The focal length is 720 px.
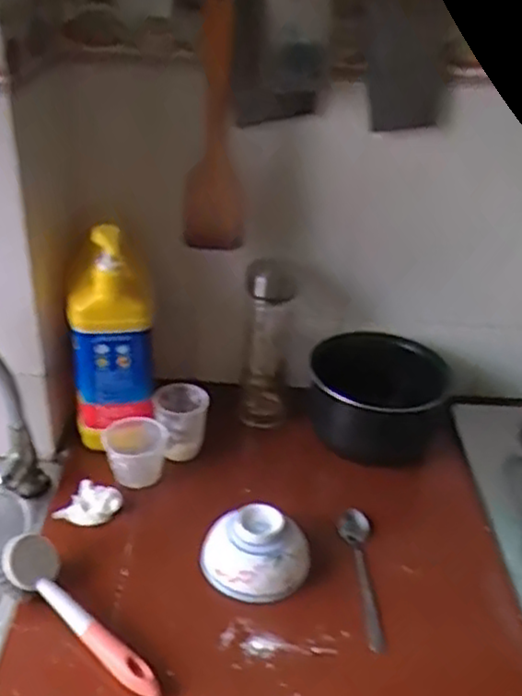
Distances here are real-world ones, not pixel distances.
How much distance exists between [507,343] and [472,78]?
0.35m

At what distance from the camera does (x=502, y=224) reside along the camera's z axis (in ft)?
3.03

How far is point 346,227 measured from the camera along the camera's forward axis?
0.89 m

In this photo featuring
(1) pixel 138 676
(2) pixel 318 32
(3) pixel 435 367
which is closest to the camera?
(1) pixel 138 676

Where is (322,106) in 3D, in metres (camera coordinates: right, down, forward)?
(0.068, -0.265, 0.811)

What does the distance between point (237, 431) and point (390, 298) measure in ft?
0.87

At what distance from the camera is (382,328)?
3.164ft

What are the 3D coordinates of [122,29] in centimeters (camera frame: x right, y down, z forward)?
(-15.3, -35.2, 81.6)

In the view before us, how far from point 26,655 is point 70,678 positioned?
0.171ft

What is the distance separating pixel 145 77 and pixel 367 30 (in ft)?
1.01

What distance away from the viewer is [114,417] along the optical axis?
2.772 feet

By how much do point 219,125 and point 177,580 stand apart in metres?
0.47

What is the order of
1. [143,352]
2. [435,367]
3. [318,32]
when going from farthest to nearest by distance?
[435,367], [143,352], [318,32]

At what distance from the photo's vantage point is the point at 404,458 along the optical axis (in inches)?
36.36

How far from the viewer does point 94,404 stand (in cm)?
84.1

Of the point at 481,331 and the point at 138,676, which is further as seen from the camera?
the point at 481,331

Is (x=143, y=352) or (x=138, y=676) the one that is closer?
(x=138, y=676)

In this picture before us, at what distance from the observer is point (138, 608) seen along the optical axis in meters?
0.69

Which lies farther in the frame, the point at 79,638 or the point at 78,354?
the point at 78,354

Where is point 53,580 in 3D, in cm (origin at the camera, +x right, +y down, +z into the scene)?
(-20.1, 22.6, 68.5)

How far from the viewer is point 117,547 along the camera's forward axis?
753mm

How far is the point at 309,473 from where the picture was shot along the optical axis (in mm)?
920

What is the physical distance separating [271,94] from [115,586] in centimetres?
53.5
